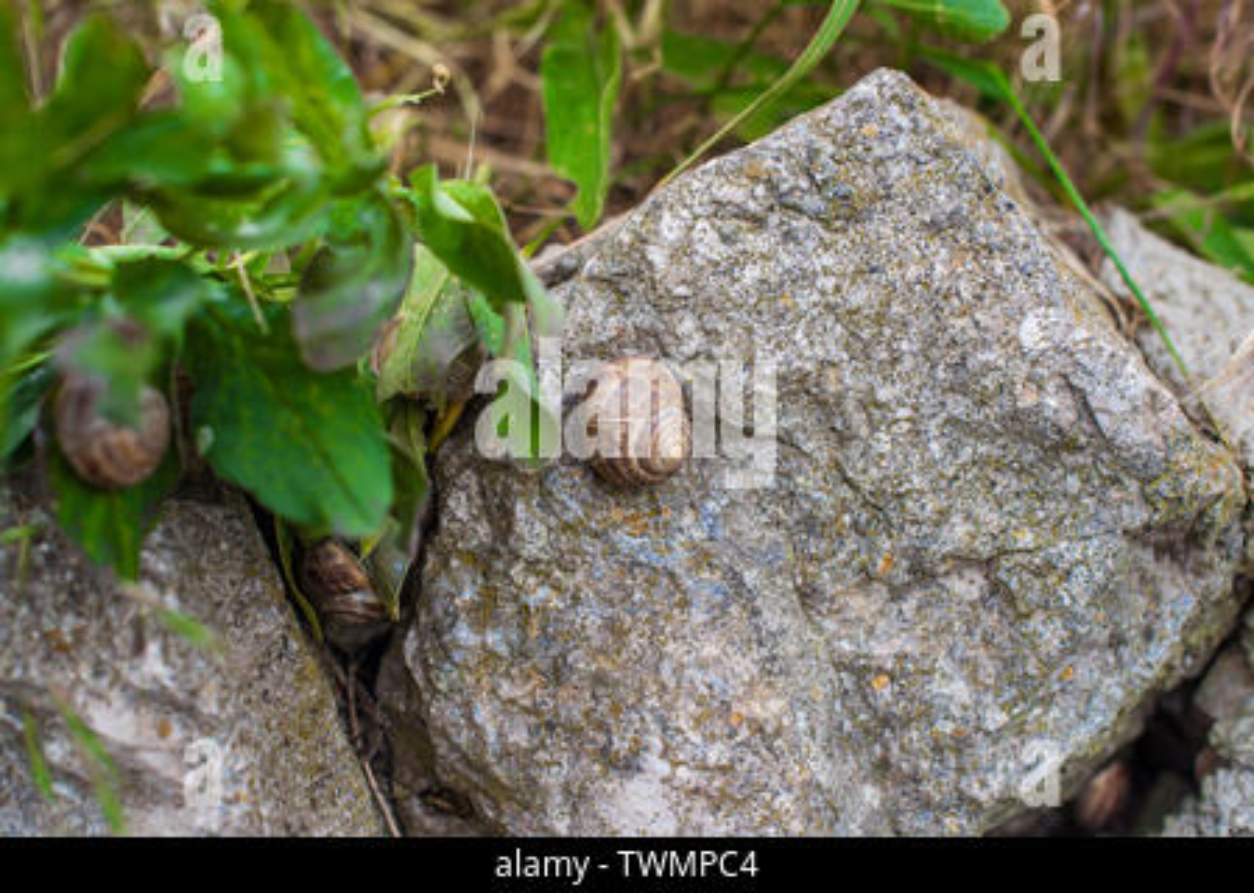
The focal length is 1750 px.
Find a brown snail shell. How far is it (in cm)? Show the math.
Location: (638, 422)
Endpoints: (629, 358), (646, 484)
Size in pixels = √((646 − 629)² + (484 − 358)²) = 127 px
Actual size ≈ 2.6 cm
Distance = focal length × actual size ÷ size in pixels = 1750 × 2.6 ÷ 127 = 35.8 cm
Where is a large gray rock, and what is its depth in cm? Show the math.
Location: (869, 531)
Endpoints: (434, 774), (1112, 330)
Size in pixels = √((1112 − 434)² + (774 − 330)²) = 810 px
Actual size ≈ 17.7 cm
Distance = focal length × actual size ÷ size in pixels = 1750 × 17.7 ÷ 810 = 38.2 cm
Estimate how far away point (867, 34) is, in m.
0.51
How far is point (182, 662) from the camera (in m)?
0.35
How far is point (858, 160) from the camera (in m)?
0.39
